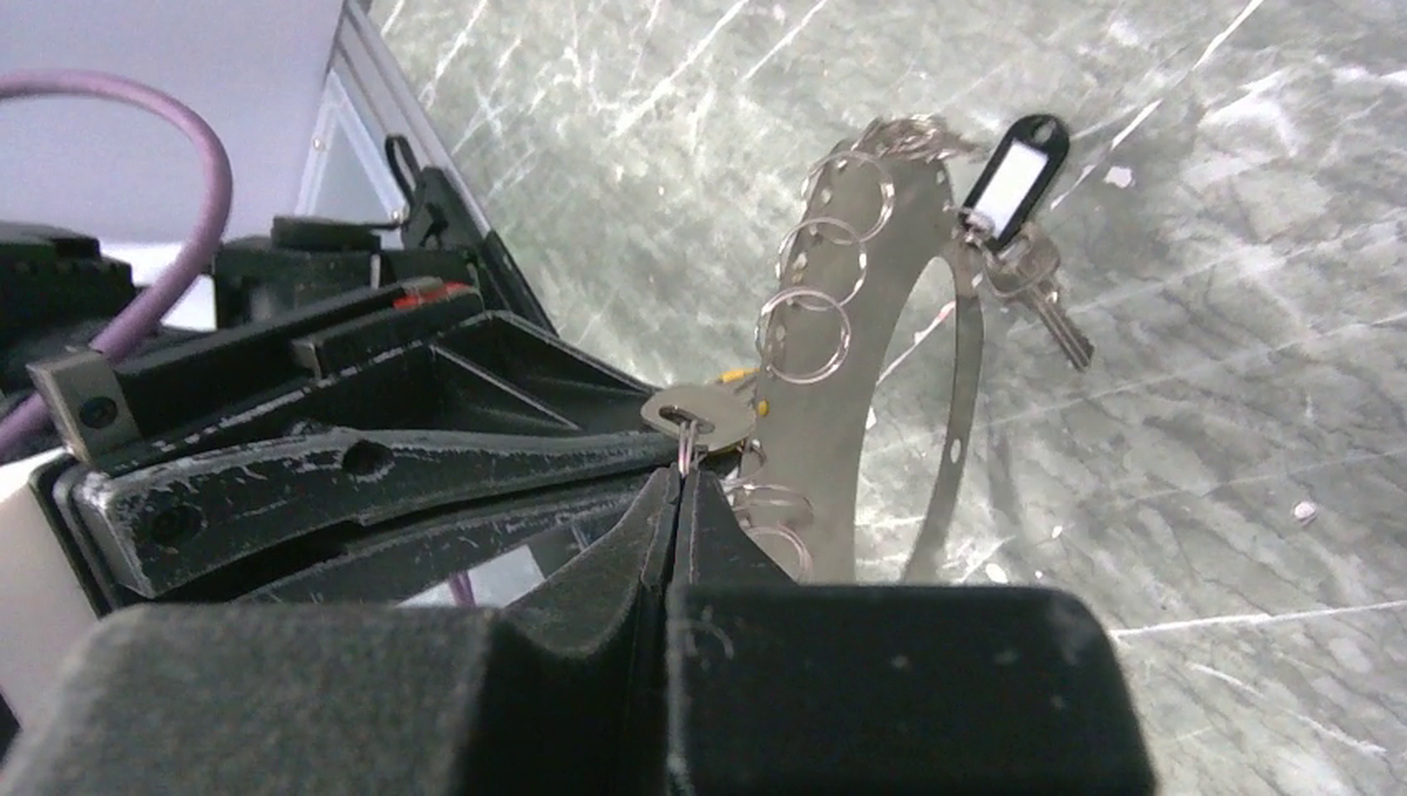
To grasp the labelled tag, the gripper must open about 21 millimetres.
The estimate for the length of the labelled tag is 38 millimetres.
